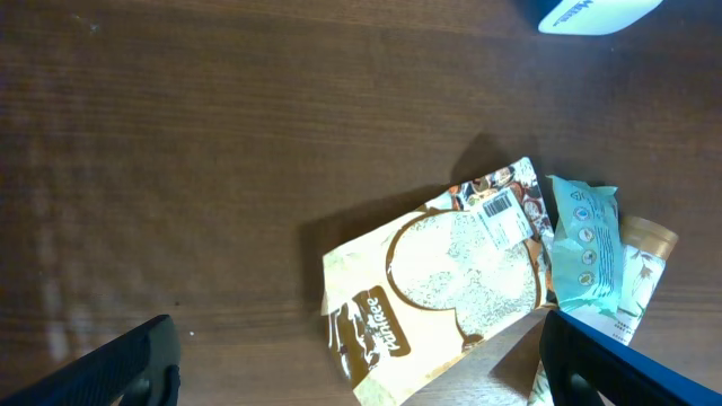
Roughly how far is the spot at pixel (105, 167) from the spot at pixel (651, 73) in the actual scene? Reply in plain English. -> About 20.4 inches, straight-line.
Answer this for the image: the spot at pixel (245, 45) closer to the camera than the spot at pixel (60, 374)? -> no
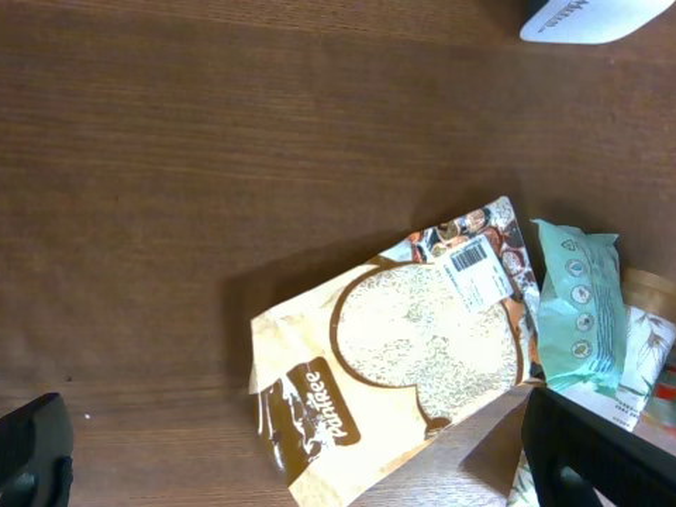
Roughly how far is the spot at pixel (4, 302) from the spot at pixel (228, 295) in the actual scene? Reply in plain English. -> About 5.8 inches, straight-line.
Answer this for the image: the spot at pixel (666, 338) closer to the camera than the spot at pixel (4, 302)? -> no
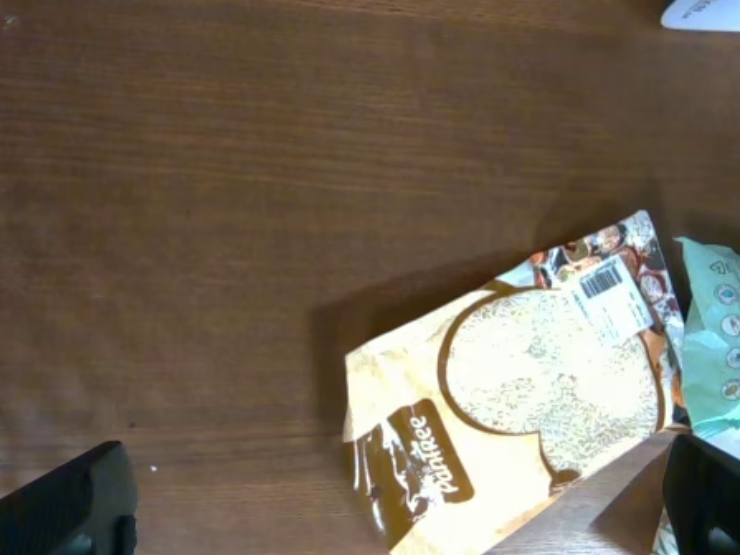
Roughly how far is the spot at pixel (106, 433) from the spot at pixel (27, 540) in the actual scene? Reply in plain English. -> About 10.8 inches, straight-line.
